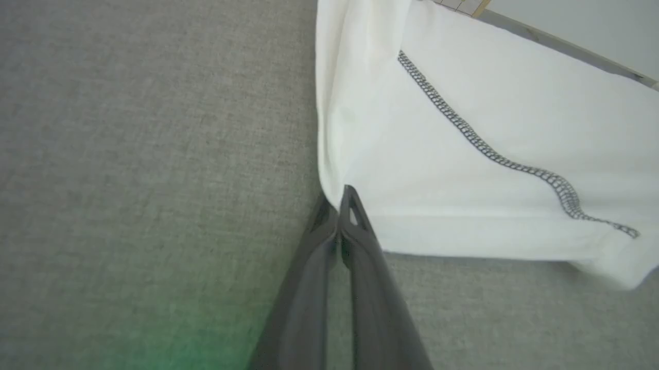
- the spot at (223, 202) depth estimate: 4 inches
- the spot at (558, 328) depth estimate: 4 inches
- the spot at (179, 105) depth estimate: 4 inches
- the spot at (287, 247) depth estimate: 4 inches
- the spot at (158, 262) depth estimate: 3 inches
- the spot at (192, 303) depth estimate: 3 inches
